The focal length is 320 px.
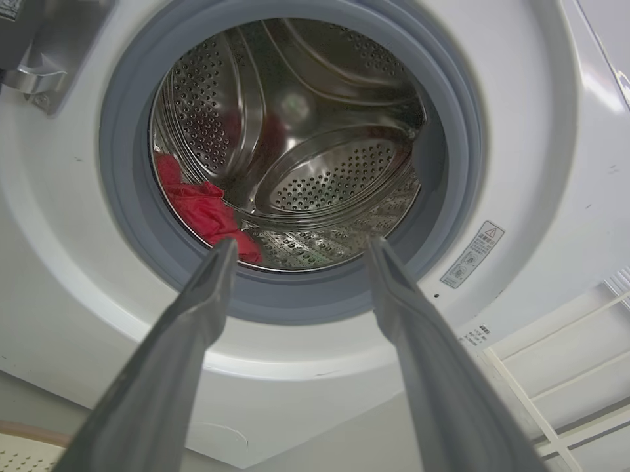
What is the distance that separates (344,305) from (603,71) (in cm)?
30.9

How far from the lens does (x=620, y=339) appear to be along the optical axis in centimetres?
169.6

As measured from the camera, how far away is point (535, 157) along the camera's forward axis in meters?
0.283

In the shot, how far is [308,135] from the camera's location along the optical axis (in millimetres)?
653

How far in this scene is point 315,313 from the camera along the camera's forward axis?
1.260 ft

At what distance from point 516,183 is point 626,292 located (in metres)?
2.007

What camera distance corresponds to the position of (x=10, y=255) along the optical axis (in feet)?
1.008

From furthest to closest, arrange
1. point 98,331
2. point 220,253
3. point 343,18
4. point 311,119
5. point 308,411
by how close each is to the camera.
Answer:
point 311,119
point 308,411
point 98,331
point 343,18
point 220,253

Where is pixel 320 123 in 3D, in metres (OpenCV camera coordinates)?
(0.011, -0.224, 0.643)

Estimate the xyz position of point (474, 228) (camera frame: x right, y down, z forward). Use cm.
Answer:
(15.8, -0.7, 32.6)

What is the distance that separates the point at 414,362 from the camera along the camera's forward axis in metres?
0.071

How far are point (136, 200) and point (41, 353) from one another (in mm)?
266

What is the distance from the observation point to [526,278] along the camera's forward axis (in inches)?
13.27

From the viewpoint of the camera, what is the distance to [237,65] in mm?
573

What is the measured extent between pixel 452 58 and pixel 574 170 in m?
0.145

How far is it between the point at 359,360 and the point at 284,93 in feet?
1.572

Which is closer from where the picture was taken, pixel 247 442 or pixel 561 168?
pixel 561 168

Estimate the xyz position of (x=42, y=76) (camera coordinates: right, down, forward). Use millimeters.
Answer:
(-195, -115, 218)

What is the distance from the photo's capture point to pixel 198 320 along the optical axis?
8.5 centimetres

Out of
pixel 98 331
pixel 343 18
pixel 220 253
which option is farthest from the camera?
pixel 98 331

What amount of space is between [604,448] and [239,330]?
7.704 feet

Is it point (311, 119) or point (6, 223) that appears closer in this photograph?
point (6, 223)

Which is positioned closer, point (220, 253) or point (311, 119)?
point (220, 253)
